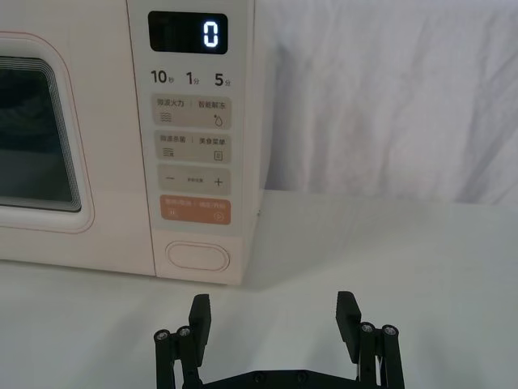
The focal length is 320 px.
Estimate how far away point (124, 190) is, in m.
0.260
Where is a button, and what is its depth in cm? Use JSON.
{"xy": [196, 258], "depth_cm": 28.0}
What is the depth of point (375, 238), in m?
0.402
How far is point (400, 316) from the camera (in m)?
0.286
